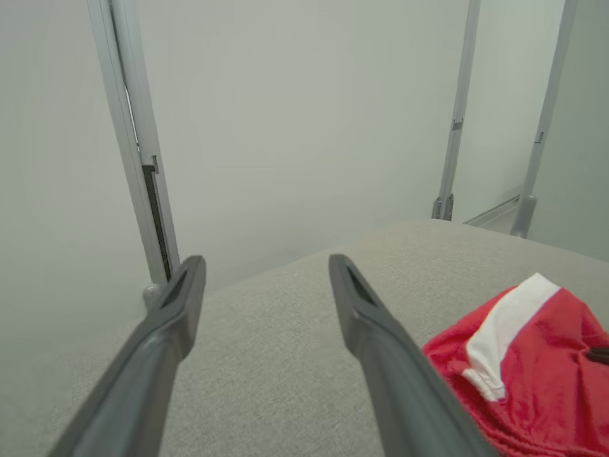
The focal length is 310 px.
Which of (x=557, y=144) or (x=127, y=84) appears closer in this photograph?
(x=127, y=84)

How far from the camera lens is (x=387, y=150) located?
0.964m

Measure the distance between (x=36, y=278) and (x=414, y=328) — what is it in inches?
23.78

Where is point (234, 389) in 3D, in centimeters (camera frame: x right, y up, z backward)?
(-5.5, -12.8, -23.7)

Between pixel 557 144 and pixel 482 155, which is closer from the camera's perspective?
pixel 557 144

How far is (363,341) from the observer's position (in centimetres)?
7.8

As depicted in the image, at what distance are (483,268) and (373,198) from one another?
58.3cm

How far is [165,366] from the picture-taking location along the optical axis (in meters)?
0.066

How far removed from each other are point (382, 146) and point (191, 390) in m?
0.858

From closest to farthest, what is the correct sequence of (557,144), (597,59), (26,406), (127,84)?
(26,406)
(127,84)
(597,59)
(557,144)

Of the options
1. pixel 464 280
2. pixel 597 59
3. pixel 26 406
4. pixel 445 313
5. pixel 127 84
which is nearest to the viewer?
pixel 26 406

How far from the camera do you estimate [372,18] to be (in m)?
0.781

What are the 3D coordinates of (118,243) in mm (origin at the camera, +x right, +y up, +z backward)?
(-358, -28, -567)

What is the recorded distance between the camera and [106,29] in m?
0.469

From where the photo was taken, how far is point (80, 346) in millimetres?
299

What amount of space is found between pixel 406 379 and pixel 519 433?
19.9 cm

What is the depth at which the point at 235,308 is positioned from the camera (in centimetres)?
35.1

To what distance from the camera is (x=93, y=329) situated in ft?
1.881

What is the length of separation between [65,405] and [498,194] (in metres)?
1.678

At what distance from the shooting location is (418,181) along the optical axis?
1.111 metres

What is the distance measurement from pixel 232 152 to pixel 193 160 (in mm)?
87

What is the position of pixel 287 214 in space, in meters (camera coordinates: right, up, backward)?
(-0.044, 0.034, -0.804)

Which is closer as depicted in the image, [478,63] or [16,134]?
[16,134]
